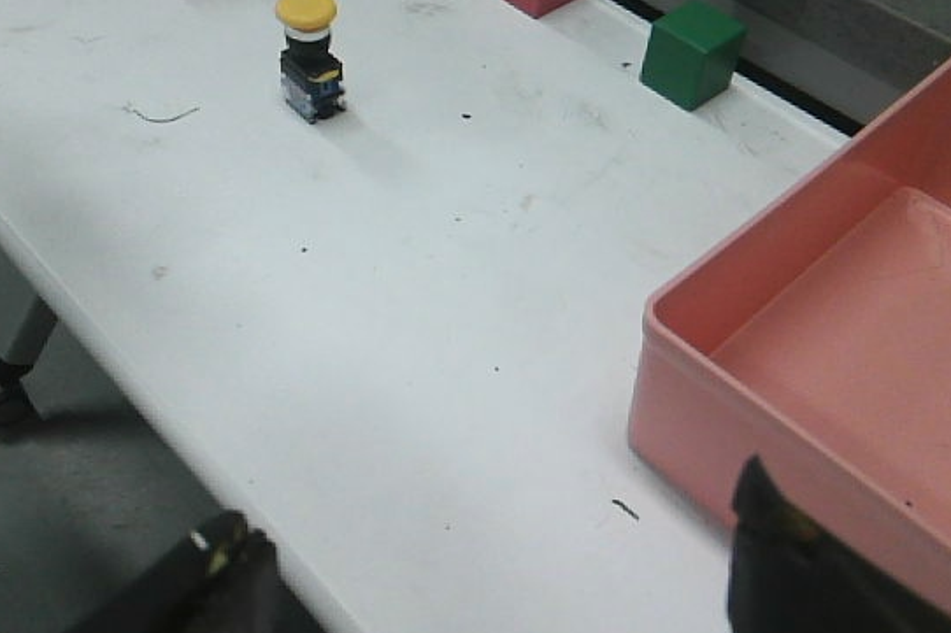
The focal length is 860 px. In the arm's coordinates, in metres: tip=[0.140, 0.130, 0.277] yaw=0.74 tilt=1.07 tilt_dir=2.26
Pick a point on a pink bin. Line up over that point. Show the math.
Pink bin: pixel (858, 341)
Spot straight below the gripper: below the picture
Offset right in the picture ≈ 0.229 m
Offset up in the picture ≈ 0.262 m
Picture right, in the arm's axes = (cos(yaw), sin(yaw)) = (cos(0.74), sin(0.74)) = (0.738, 0.674)
Picture up, in the arm's axes = (-sin(yaw), cos(yaw)) = (-0.674, 0.738)
Move = offset right × picture right + offset up × picture up = 0.229 × (0.738, 0.674) + 0.262 × (-0.674, 0.738) = (-0.008, 0.348) m
Goal = tip + move = (0.140, 0.130) + (-0.008, 0.348) = (0.132, 0.478) m
Length of the move = √((-0.008)² + 0.348²) = 0.348 m
Lined up already (within 0.02 m)? 0.348 ≥ 0.02, so no
